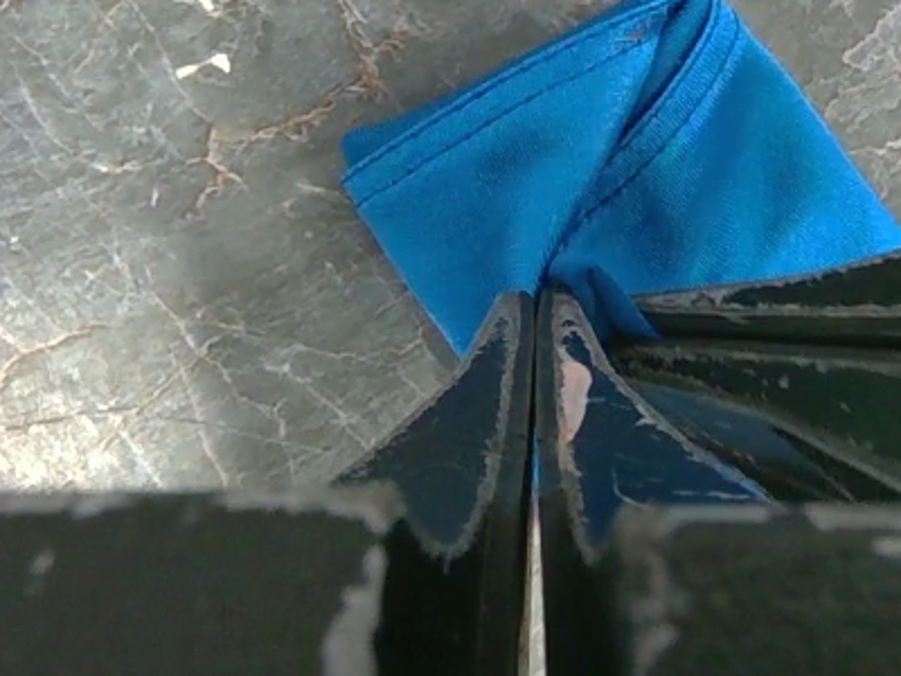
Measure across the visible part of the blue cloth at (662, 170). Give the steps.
Actual size ≈ 7.9 cm
Opposite edges: (418, 296), (805, 98)
Size in pixels = sqrt((805 - 418)^2 + (296 - 98)^2) = 435 px
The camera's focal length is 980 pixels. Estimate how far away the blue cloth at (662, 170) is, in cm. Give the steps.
Depth = focal length * actual size / size in pixels = 980 * 7.9 / 435 = 17.8 cm
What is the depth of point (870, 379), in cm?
10.6
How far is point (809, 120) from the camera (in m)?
0.181
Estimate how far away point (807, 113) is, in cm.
18.1
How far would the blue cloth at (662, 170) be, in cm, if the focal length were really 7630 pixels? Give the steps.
Depth = focal length * actual size / size in pixels = 7630 * 7.9 / 435 = 138.6 cm
